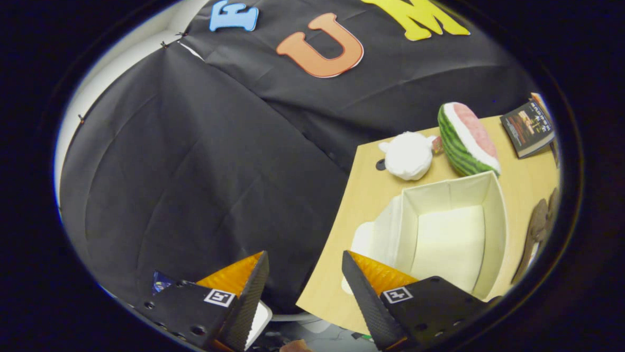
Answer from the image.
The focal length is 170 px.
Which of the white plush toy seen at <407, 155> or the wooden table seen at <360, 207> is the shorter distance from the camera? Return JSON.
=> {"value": "white plush toy"}
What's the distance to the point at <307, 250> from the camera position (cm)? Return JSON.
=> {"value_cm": 102.6}
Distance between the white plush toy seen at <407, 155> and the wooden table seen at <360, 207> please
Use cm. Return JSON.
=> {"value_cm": 26.5}
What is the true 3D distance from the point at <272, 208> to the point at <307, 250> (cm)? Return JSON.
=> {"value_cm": 42.6}
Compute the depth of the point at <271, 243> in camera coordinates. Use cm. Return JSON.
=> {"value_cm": 89.5}
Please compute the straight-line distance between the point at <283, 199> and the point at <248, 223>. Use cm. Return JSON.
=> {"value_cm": 24.8}
